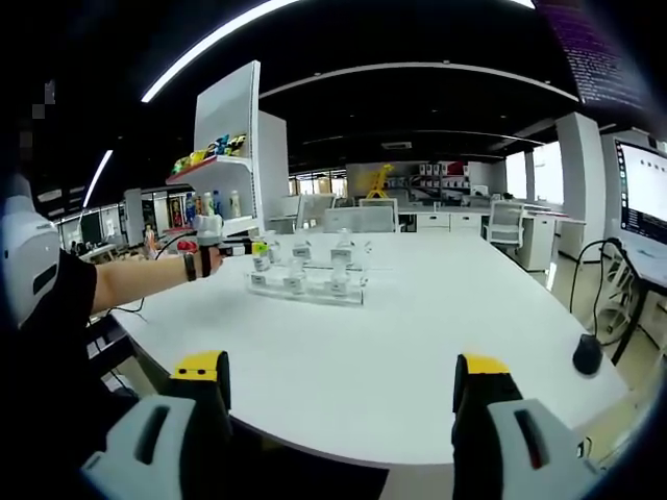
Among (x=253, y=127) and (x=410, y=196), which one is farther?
(x=410, y=196)

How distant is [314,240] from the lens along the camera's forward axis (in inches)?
48.95

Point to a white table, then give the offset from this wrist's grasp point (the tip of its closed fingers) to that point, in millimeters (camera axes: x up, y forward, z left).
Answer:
(417, 344), offset (-101, 202, -115)

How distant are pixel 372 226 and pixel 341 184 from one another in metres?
4.442

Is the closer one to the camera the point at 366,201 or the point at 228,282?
the point at 228,282

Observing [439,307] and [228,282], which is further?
[228,282]

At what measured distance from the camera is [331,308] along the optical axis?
0.474m

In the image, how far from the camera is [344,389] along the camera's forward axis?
0.254 m

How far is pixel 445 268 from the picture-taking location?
65.8 cm

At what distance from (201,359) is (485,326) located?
1.431 ft

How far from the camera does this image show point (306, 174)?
5.532m

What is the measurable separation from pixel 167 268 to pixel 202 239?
0.379ft

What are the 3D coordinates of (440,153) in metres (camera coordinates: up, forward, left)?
(2.660, 5.138, -2.669)

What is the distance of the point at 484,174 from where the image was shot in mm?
4933

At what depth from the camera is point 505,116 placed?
289.4 cm

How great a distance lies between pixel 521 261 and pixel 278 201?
3.753 m

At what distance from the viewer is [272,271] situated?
57.3 cm

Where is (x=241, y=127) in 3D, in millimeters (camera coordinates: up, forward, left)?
(842, 1209, 687)
